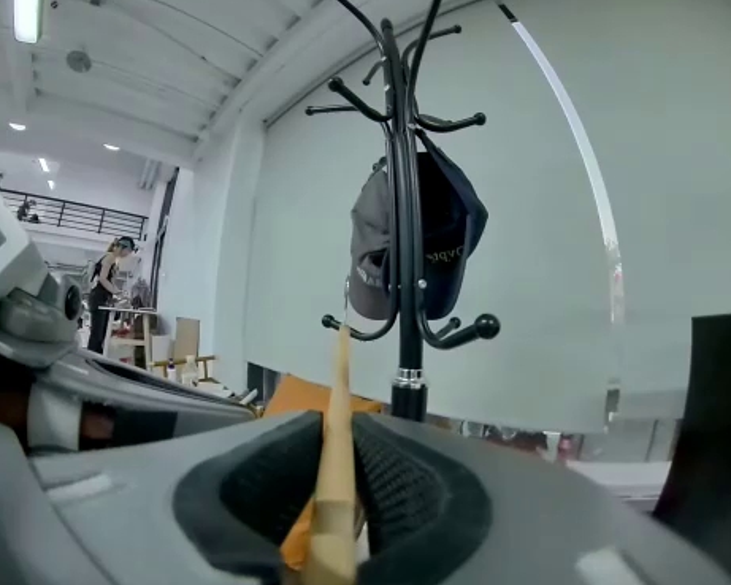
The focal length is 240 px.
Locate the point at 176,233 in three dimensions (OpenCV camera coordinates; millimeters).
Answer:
(-2206, -704, 2283)

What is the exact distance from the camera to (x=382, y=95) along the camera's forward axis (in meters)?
0.960

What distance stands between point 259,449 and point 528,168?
2.876 ft

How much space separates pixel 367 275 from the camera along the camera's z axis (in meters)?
0.393

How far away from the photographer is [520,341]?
0.603 meters

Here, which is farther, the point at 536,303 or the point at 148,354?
the point at 148,354

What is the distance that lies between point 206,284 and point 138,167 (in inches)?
284.82

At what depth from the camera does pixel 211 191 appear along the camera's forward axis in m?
1.632

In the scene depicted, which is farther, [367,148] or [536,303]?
[367,148]

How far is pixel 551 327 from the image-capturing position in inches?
22.13

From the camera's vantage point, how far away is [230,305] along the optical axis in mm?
1379

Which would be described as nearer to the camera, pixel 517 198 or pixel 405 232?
pixel 405 232

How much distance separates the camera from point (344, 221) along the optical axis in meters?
1.014

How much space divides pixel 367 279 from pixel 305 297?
765 mm

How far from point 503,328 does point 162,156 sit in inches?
126.11

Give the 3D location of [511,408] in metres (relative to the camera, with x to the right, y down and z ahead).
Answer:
(0.415, 0.321, 0.590)

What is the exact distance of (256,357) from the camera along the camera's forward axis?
132.2 cm

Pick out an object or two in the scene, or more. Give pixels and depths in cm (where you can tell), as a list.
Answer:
- stand (408, 205): 32.3 cm
- hanger (336, 414)
